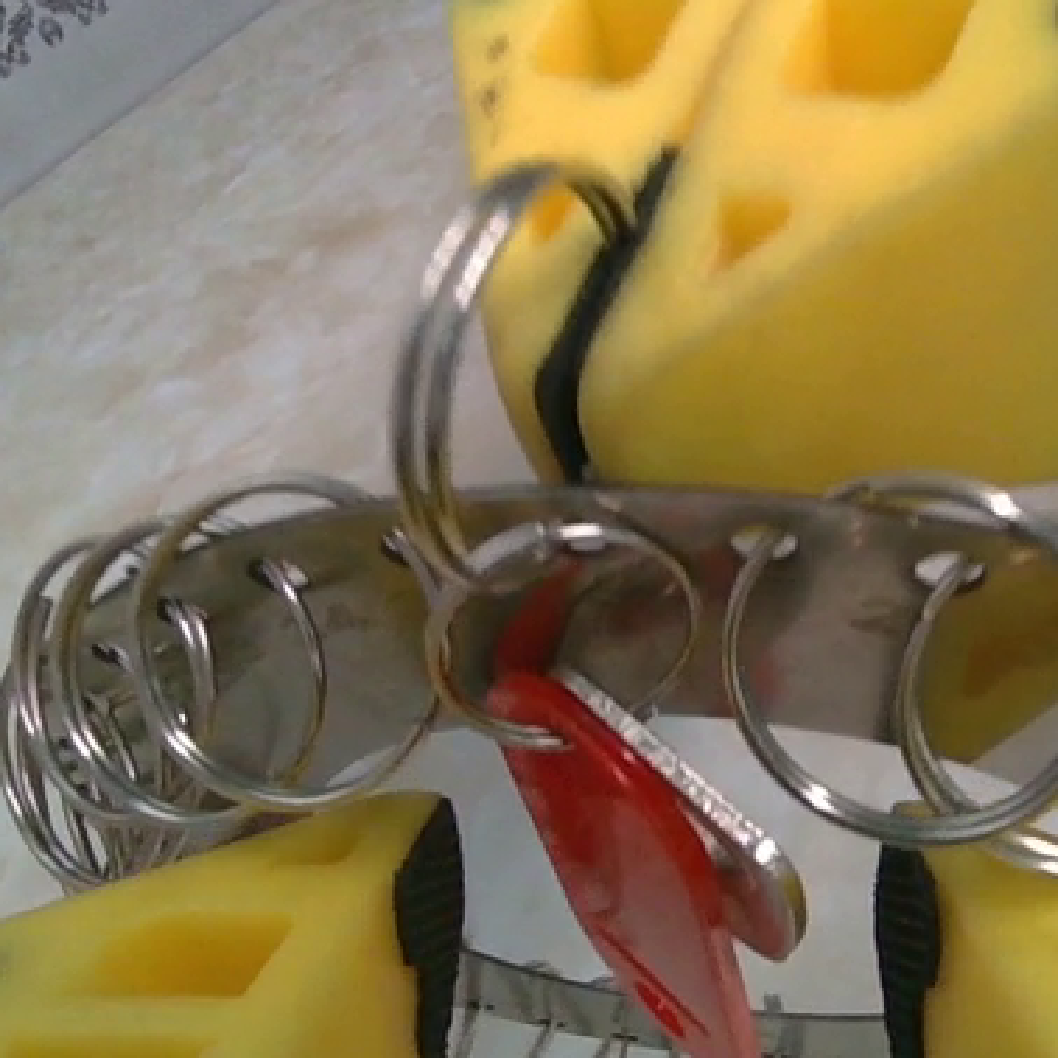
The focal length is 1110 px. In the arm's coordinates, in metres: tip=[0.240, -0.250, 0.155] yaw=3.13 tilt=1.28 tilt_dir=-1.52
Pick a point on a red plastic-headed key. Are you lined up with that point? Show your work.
Red plastic-headed key: pixel (636, 877)
Going straight down, the gripper lands at: (668, 853)
Error right in the picture ≈ -0.001 m
Error up in the picture ≈ -0.007 m
Picture right, in the arm's axes = (cos(yaw), sin(yaw)) = (cos(3.13), sin(3.13)) = (-1.000, 0.012)
Picture up, in the arm's axes = (-sin(yaw), cos(yaw)) = (-0.012, -1.000)
Move = error right × picture right + error up × picture up = -0.001 × (-1.000, 0.012) + (-0.007) × (-0.012, -1.000) = (0.001, 0.007) m
Target = tip + move = (0.240, -0.250) + (0.001, 0.007) = (0.241, -0.243) m
Length of the move = √(0.001² + 0.007²) = 0.007 m
Lined up (within 0.02 m)? 0.007 < 0.02, so yes
